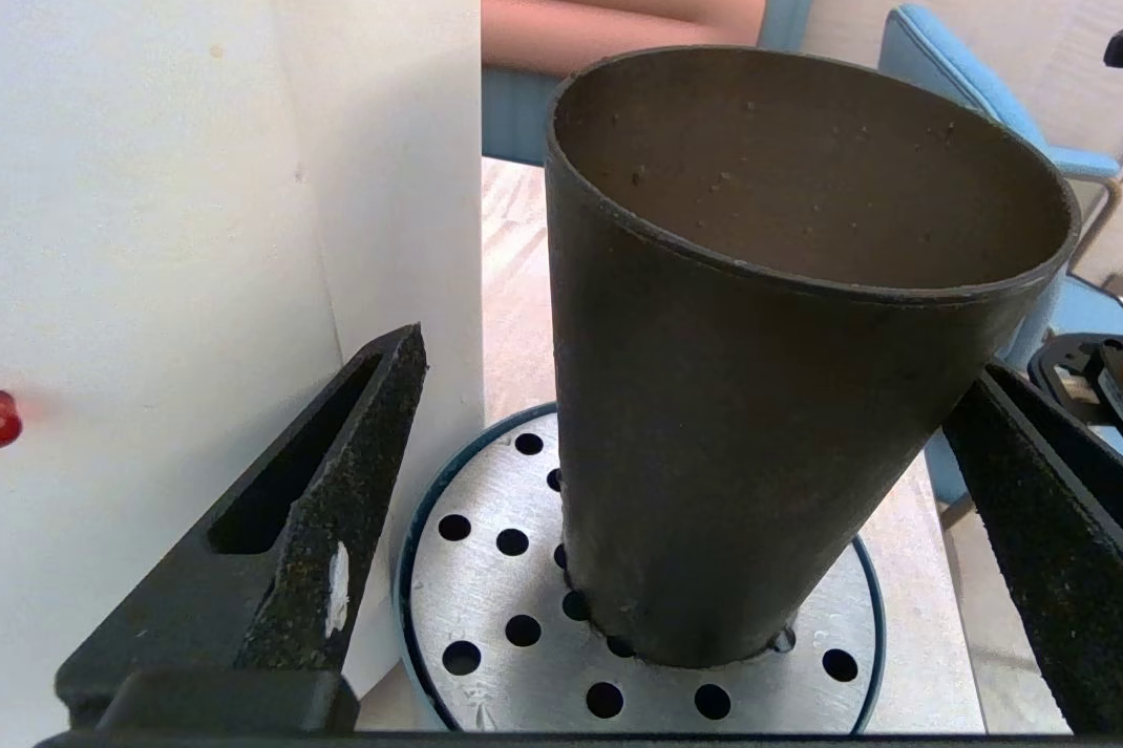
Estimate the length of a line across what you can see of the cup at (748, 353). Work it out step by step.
Physical span ≈ 6.5 cm
Endpoints: (556, 363), (1004, 342)
Span in the image = √((1004 − 556)² + (363 − 342)²) = 448 px
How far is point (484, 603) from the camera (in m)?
0.164
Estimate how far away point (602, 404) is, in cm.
10.6
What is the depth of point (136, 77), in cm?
7.3
